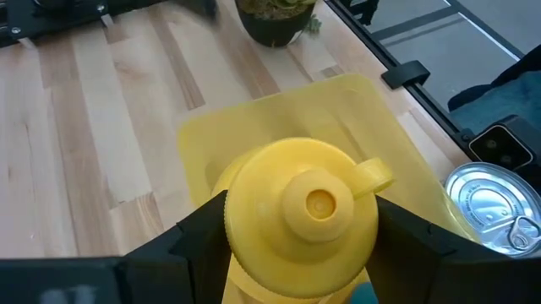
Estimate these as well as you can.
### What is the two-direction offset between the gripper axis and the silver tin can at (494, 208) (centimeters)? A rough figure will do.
18 cm to the right / 7 cm down

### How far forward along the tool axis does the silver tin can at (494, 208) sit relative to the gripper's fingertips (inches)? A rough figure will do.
approximately 4 in

